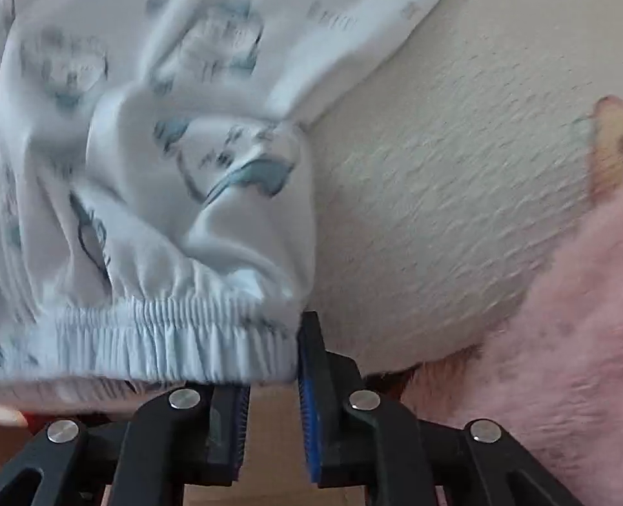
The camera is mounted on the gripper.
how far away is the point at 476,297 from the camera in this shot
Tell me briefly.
Approximately 6.3 inches.
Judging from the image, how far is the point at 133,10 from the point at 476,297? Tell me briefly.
approx 7.7 inches
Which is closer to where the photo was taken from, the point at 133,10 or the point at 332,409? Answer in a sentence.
The point at 332,409 is the nearer one.
